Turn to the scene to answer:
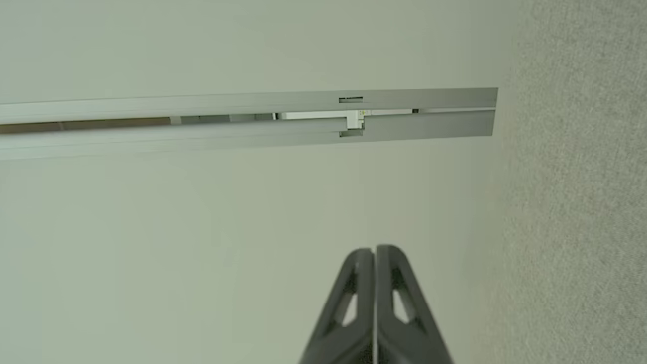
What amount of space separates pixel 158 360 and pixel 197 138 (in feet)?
1.584

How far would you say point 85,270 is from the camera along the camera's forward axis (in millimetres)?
852

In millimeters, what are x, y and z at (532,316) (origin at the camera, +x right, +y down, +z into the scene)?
(139, 89, 310)

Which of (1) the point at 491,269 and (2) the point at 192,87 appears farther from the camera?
(2) the point at 192,87

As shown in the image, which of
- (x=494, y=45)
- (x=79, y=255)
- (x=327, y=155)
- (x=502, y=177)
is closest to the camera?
(x=502, y=177)

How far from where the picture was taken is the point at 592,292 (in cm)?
23.4

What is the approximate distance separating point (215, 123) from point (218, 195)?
117 millimetres

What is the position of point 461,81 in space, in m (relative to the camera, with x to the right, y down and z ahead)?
(0.202, -0.145, 0.715)

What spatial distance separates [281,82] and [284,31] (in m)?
0.072

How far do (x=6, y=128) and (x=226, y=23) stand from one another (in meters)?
0.339

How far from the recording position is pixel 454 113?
740 mm

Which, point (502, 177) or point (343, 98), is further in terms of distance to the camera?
point (343, 98)

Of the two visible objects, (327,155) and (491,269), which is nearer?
(491,269)

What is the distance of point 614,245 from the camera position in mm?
215

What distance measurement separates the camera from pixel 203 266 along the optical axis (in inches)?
33.78

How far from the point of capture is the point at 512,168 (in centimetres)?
35.0

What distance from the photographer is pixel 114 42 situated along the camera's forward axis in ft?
2.329

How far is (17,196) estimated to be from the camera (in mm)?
787

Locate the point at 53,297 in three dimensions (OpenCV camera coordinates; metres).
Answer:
(-0.472, 0.203, 0.876)

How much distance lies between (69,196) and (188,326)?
0.313 m

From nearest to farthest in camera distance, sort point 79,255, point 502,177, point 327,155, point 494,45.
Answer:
1. point 502,177
2. point 494,45
3. point 327,155
4. point 79,255

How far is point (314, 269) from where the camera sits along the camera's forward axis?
863 millimetres

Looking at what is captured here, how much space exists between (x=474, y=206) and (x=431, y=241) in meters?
0.096
